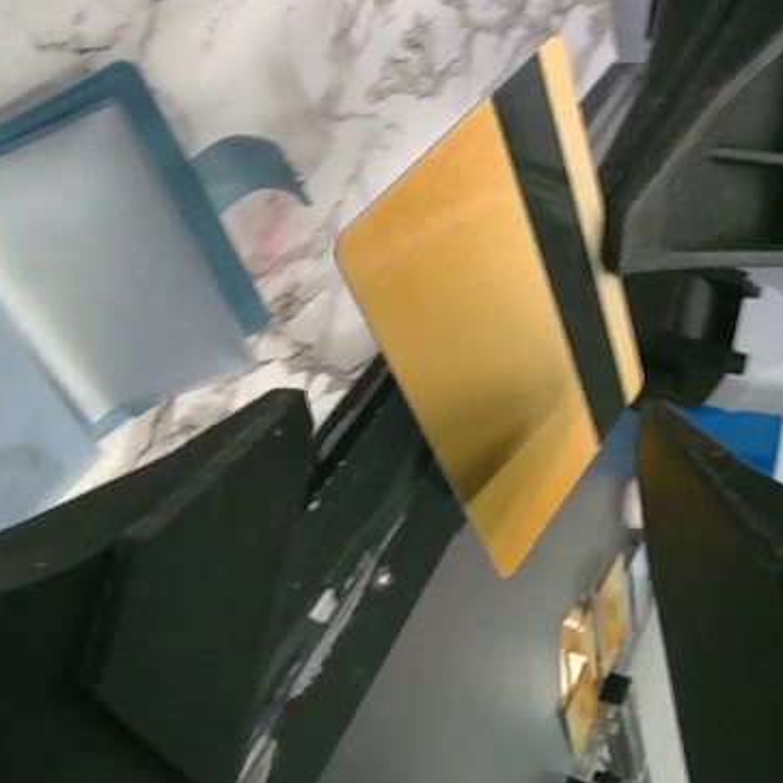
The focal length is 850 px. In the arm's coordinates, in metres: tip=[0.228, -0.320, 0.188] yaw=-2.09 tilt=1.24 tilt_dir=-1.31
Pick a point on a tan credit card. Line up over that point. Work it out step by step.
Tan credit card: at (486, 294)
Going straight down, the gripper lands at: (463, 420)
Error right in the picture ≈ -0.008 m (as if seen from straight overhead; perspective puts the point's pixel right of the landing spot)
Error up in the picture ≈ 0.024 m
Picture right, in the arm's axes = (cos(yaw), sin(yaw)) = (cos(-2.09), sin(-2.09)) = (-0.496, -0.868)
Picture up, in the arm's axes = (-sin(yaw), cos(yaw)) = (0.868, -0.496)
Move = error right × picture right + error up × picture up = -0.008 × (-0.496, -0.868) + 0.024 × (0.868, -0.496) = (0.025, -0.005) m
New position = tip + move = (0.228, -0.320) + (0.025, -0.005) = (0.253, -0.325) m
Length of the move = √(0.025² + (-0.005)²) = 0.025 m
Lined up before the move (within 0.02 m)? 0.025 ≥ 0.02, so no
